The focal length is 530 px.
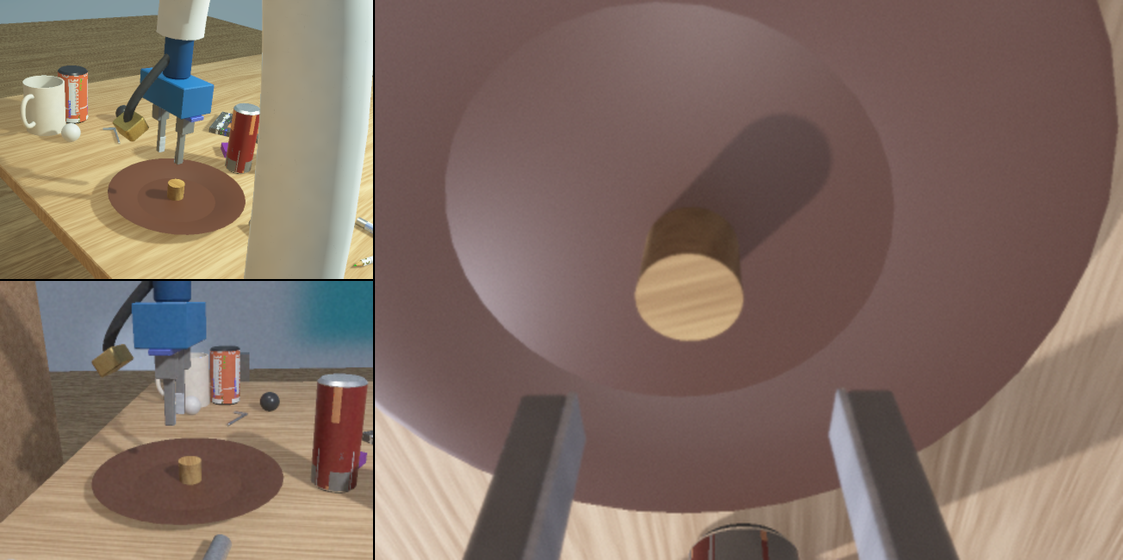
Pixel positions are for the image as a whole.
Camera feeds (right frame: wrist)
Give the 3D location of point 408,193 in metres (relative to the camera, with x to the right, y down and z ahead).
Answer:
(-0.100, -0.025, 0.143)

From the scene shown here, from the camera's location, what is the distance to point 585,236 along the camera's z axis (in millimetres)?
159

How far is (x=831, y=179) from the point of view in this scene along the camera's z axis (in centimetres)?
15.4

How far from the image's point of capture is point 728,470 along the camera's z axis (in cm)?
21.1

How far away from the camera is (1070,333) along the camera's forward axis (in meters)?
0.20

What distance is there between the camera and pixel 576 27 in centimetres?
12.5

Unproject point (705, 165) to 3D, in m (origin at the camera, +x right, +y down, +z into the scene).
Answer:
(-0.014, -0.033, 0.148)

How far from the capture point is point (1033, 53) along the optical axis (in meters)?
0.13

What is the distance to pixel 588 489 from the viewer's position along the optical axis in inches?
8.20

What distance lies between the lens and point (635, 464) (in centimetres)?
20.8

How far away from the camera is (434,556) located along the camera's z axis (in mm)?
263
